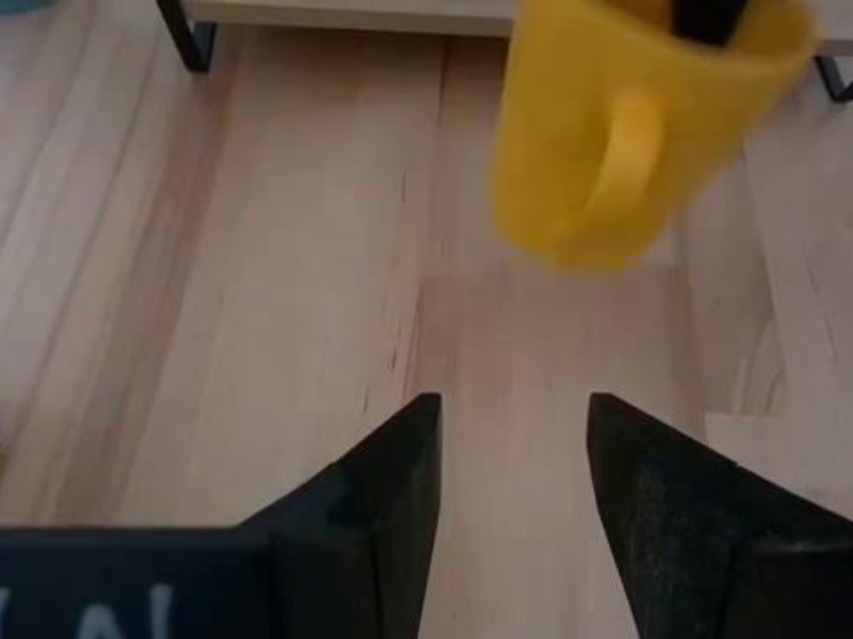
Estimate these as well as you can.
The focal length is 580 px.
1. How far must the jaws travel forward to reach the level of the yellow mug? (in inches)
2.7 inches
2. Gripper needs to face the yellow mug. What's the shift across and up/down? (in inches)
right: 1.3 inches, then up: 2.3 inches
